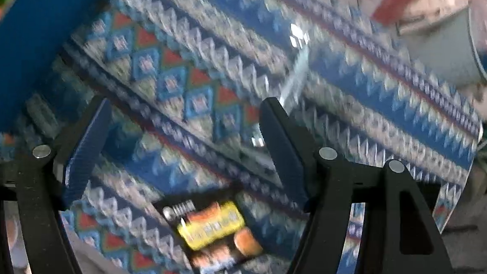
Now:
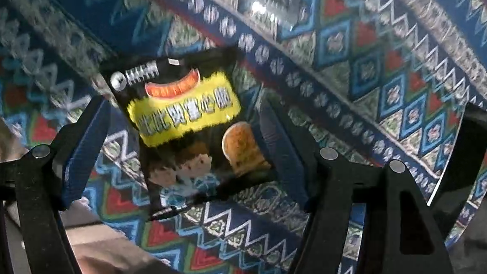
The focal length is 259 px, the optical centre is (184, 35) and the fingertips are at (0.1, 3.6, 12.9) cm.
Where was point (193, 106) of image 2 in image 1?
[216, 223]
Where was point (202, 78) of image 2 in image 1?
[220, 207]
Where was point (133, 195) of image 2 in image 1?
[180, 272]
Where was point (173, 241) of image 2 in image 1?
out of view
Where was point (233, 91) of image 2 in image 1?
[239, 211]
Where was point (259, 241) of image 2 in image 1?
out of view
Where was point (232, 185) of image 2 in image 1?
[242, 261]
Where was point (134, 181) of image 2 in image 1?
[180, 264]
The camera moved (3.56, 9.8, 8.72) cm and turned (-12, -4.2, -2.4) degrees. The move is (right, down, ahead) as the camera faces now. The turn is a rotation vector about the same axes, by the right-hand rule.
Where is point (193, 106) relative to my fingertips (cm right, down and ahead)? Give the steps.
Match in image 1: (216, 223)
Lens distortion: too large to triangulate
Depth ~ 14.3 cm
Right of the camera = (x - centre x) * depth / focal length = (193 - 184) * 14.3 / 259 = 0.5 cm
Down from the camera = (y - centre y) * depth / focal length = (106 - 35) * 14.3 / 259 = 3.9 cm
From the fingertips = (right, down, depth) - fingertips = (0.5, 3.9, 14.3) - (0.1, 3.6, 12.9) = (0.4, 0.3, 1.4) cm
If I closed now, would that point be between the fingertips? maybe
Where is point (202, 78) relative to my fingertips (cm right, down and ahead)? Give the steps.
Match in image 1: (220, 207)
Lens distortion: too large to triangulate
Depth ~ 15.1 cm
Right of the camera = (x - centre x) * depth / focal length = (202 - 184) * 15.1 / 259 = 1.0 cm
Down from the camera = (y - centre y) * depth / focal length = (78 - 35) * 15.1 / 259 = 2.5 cm
From the fingertips = (right, down, depth) - fingertips = (1.0, 2.5, 15.1) - (0.1, 3.6, 12.9) = (0.9, -1.1, 2.2) cm
If I closed now, would that point be between the fingertips? no
